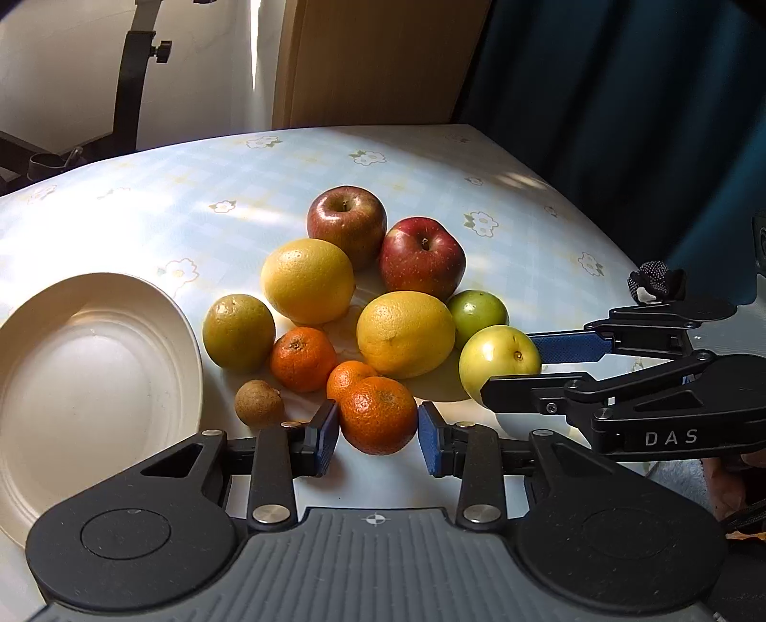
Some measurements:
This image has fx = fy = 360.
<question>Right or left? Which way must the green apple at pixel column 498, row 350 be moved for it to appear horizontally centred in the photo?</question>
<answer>left</answer>
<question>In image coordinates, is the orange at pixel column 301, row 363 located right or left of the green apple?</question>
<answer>left</answer>
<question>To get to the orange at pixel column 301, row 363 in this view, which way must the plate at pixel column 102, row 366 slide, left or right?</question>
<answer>right</answer>
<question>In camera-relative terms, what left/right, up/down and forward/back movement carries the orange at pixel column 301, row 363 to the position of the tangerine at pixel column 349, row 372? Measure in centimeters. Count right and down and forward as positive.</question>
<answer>[3, 0, 0]</answer>
